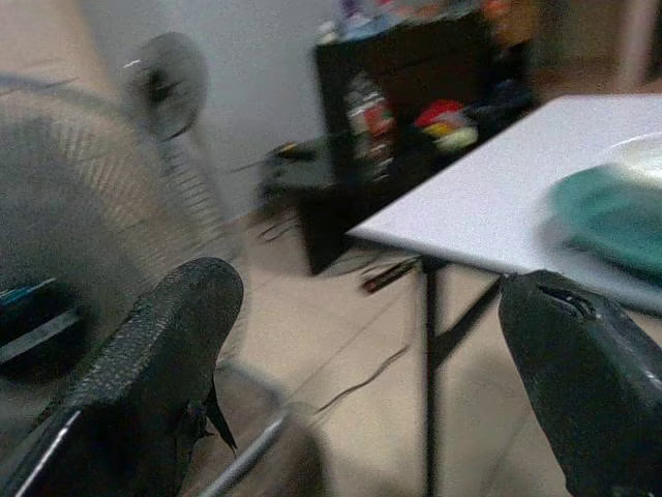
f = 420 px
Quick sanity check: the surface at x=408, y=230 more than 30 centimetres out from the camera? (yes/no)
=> Yes
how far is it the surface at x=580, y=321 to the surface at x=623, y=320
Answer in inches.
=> Estimated: 0.3 inches.
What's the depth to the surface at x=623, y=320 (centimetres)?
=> 7.0 centimetres, roughly.
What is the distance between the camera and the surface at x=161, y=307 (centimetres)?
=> 7.2 centimetres.
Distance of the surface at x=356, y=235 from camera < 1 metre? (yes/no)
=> Yes
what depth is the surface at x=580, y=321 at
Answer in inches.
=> Looks like 2.8 inches.
